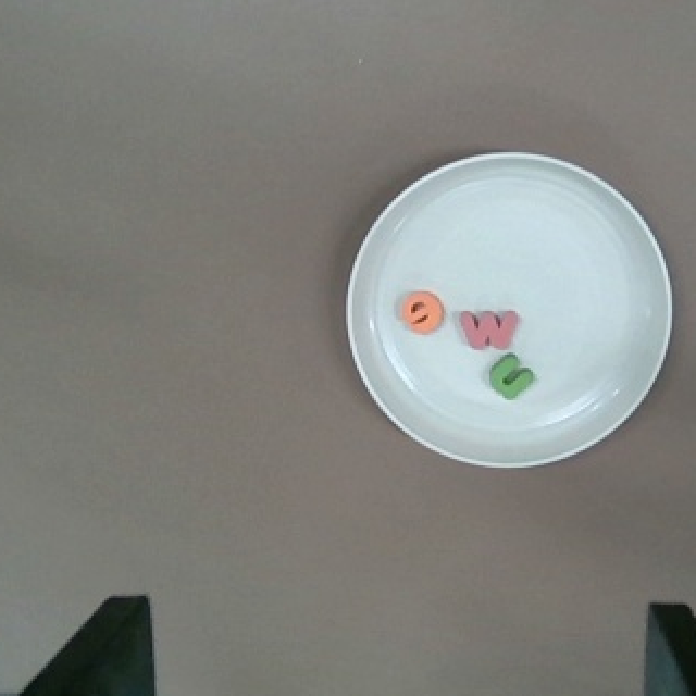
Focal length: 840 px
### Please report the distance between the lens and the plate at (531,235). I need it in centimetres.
That's 52 centimetres.

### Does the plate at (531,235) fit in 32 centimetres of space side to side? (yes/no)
Yes.

